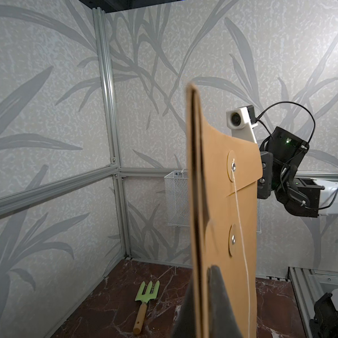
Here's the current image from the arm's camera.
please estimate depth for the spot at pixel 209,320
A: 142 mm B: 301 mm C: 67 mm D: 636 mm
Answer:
C
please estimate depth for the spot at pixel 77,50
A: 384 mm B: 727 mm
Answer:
B
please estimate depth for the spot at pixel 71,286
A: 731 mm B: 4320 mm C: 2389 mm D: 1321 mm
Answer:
A
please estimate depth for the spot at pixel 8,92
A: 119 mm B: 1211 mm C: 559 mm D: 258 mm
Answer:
C
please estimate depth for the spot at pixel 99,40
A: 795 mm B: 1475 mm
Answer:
A
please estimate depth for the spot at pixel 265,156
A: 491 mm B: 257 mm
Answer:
B
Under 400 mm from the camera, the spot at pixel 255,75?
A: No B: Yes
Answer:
A
